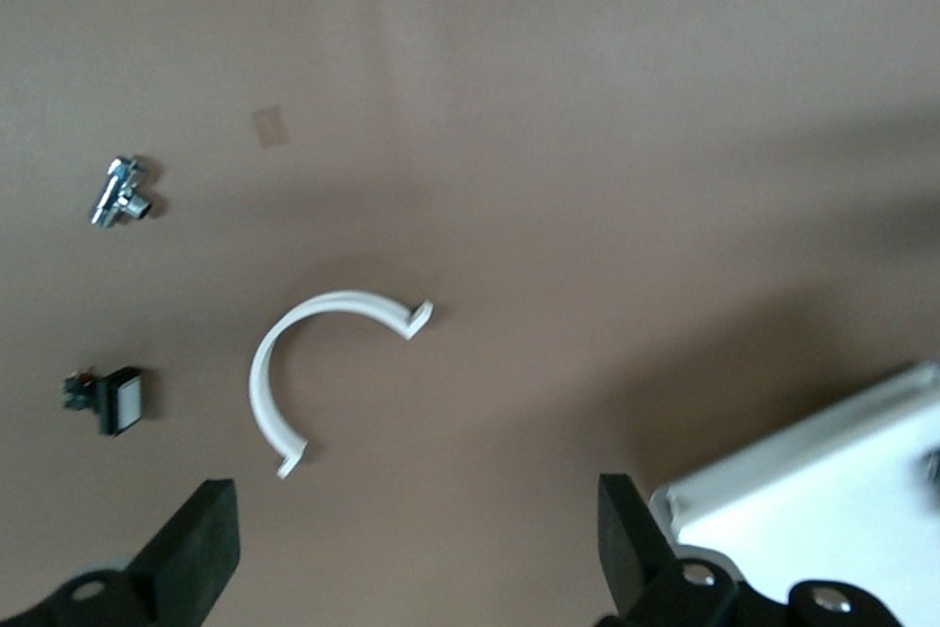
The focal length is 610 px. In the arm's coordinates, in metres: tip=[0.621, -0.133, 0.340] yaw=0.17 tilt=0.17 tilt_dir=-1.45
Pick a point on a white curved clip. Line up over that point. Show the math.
White curved clip: at (383, 309)
Going straight down, the gripper lands at: (449, 227)
Offset right in the picture ≈ -0.056 m
Offset up in the picture ≈ -0.065 m
Picture right, in the arm's axes = (cos(yaw), sin(yaw)) = (cos(0.17), sin(0.17)) = (0.986, 0.169)
Picture up, in the arm's axes = (-sin(yaw), cos(yaw)) = (-0.169, 0.986)
Move = offset right × picture right + offset up × picture up = -0.056 × (0.986, 0.169) + (-0.065) × (-0.169, 0.986) = (-0.044, -0.074) m
New position = tip + move = (0.621, -0.133) + (-0.044, -0.074) = (0.577, -0.207) m
Length of the move = √((-0.044)² + (-0.074)²) = 0.086 m
Lined up already (within 0.02 m)? 0.086 ≥ 0.02, so no
